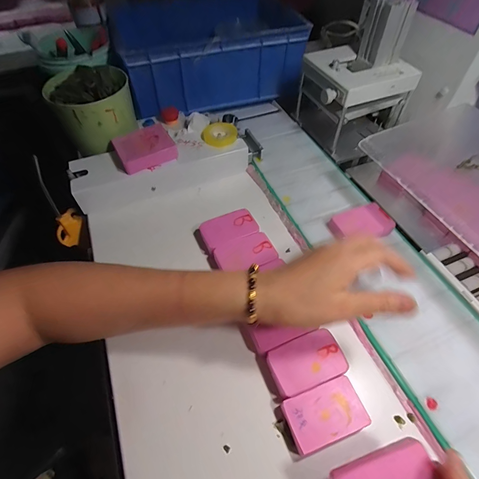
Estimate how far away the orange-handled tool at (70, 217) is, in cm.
44.2
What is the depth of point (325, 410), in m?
0.27
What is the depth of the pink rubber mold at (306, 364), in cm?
30.5
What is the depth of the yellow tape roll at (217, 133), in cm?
47.8
